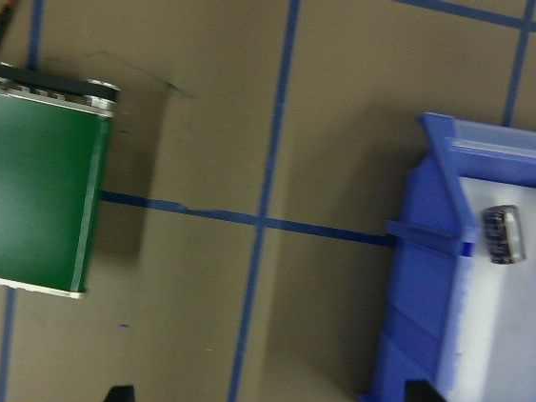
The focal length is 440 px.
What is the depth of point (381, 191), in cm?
45.6
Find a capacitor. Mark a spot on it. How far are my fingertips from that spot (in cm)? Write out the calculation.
Where the fingertips would meet: pixel (266, 391), depth ≈ 16.0 cm
Capacitor: pixel (504, 233), depth ≈ 45.0 cm
Forward = object depth - fingertip depth = 45.0 - 16.0 = 29.0 cm
Right of the fingertips ≈ 26.3 cm
Down from the fingertips ≈ -5.2 cm
Total distance = sqrt(forward^2 + right^2 + down^2) = sqrt(29.0^2 + 26.3^2 + (-5.2)^2) = 39.5 cm
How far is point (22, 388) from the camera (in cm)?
45.8
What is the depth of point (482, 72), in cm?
44.6
